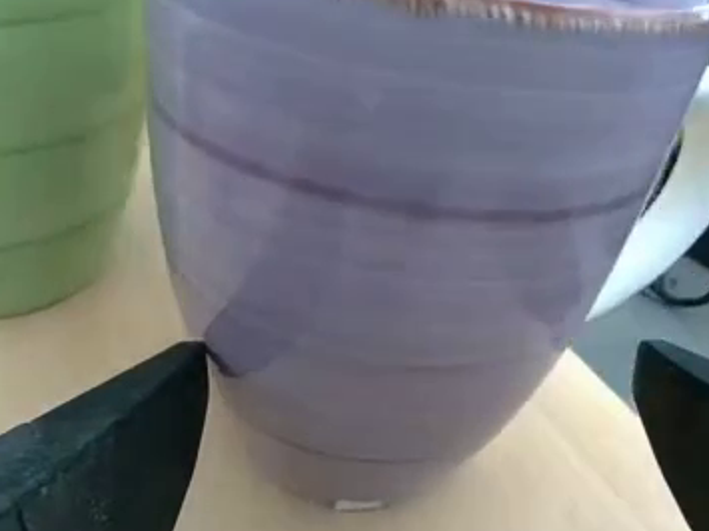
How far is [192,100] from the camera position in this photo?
7.6 centimetres

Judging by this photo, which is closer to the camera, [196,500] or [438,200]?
[438,200]

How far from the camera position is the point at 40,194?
0.507 ft

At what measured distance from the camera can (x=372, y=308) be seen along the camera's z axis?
0.276 ft

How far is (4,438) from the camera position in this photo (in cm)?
7.2

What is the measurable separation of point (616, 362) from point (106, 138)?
173.0 centimetres

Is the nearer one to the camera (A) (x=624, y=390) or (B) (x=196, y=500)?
(B) (x=196, y=500)

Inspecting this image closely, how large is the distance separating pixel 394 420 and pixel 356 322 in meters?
0.024

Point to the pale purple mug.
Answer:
[414,212]

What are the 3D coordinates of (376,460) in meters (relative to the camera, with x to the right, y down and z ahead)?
(0.004, 0.034, 0.113)

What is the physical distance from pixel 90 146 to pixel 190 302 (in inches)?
3.05

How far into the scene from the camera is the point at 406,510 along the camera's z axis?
13.7cm

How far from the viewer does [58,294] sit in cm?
17.6

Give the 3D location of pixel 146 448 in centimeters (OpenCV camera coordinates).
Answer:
(-2.6, 2.3, 8.4)

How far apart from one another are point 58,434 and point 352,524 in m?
0.076

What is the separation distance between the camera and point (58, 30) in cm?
13.4

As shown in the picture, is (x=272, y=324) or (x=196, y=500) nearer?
(x=272, y=324)

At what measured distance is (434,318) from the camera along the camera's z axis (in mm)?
85
